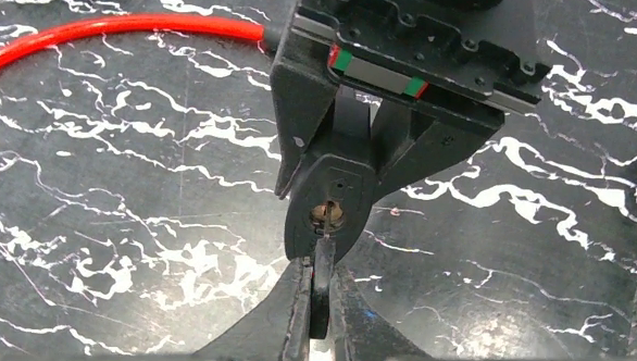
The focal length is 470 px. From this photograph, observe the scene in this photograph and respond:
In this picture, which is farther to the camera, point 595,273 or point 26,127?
point 26,127

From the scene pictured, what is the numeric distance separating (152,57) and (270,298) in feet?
1.142

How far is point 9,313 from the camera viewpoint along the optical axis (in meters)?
0.300

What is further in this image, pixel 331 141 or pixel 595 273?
pixel 595 273

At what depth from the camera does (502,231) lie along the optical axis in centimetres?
31.4

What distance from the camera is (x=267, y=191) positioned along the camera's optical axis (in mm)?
336

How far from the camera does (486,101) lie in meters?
0.150

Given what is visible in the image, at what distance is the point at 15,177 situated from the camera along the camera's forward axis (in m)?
0.351

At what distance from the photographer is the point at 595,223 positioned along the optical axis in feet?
1.030

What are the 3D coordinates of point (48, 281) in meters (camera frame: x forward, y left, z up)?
(0.310, 0.180, -0.067)

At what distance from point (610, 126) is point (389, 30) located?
0.293 m

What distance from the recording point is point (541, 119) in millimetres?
357

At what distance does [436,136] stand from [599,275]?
0.214m

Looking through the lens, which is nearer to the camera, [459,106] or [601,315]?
[459,106]

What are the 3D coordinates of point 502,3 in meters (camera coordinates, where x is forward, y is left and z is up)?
(0.151, -0.058, 0.056)

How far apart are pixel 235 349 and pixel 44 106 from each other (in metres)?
0.377

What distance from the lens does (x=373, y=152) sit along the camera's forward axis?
0.176 metres
